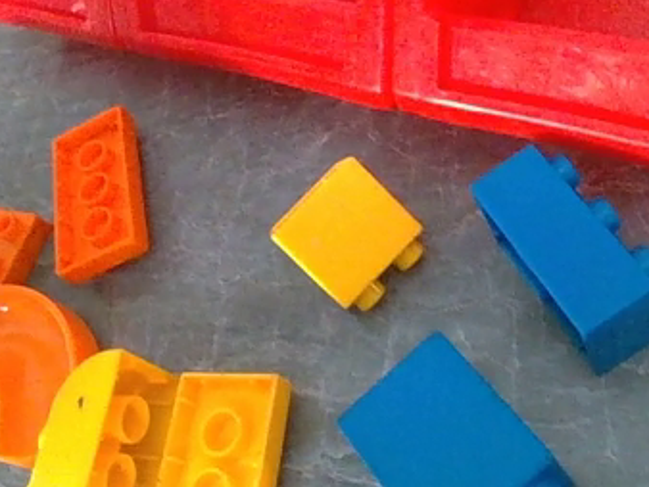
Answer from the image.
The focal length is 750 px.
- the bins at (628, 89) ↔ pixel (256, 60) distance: 12 cm
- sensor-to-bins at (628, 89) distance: 17 cm
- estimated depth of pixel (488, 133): 23 cm
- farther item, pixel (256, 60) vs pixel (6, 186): Pixel (6, 186)
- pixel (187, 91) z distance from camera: 29 cm
